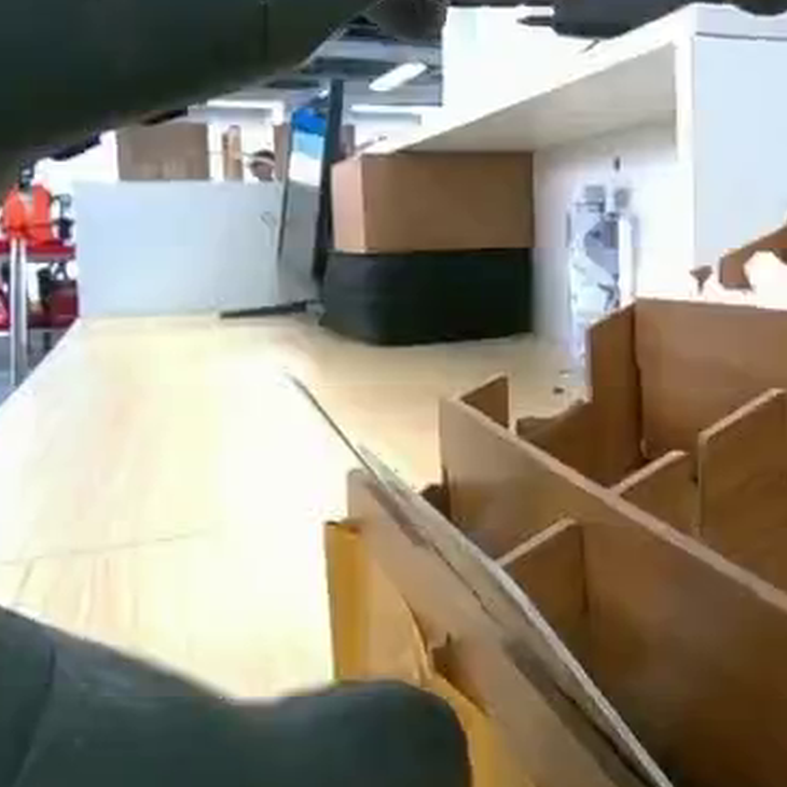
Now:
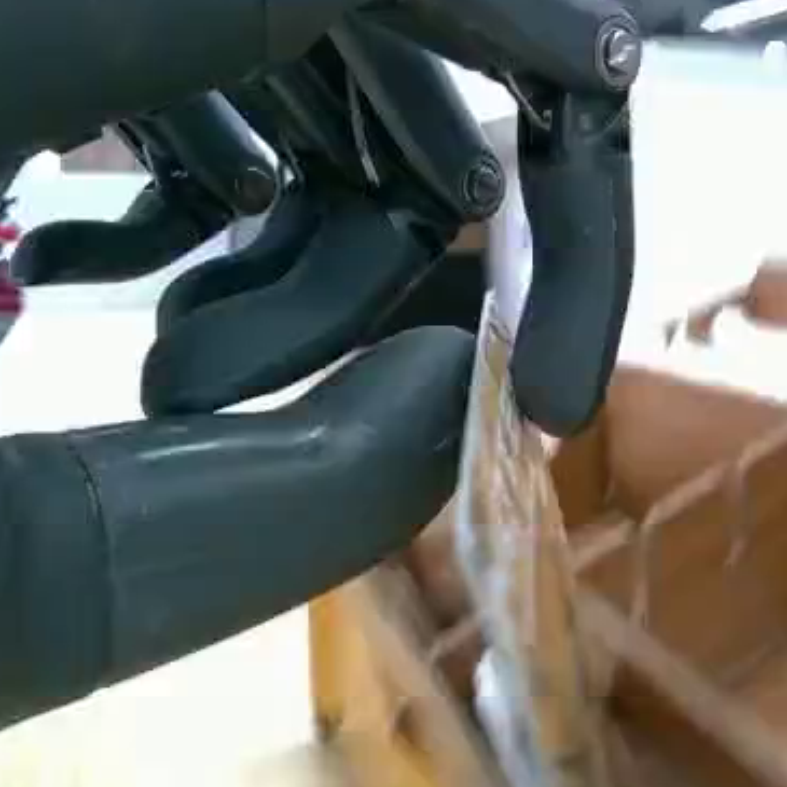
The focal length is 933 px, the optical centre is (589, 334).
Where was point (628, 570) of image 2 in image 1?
[681, 490]
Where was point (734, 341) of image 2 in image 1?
[772, 281]
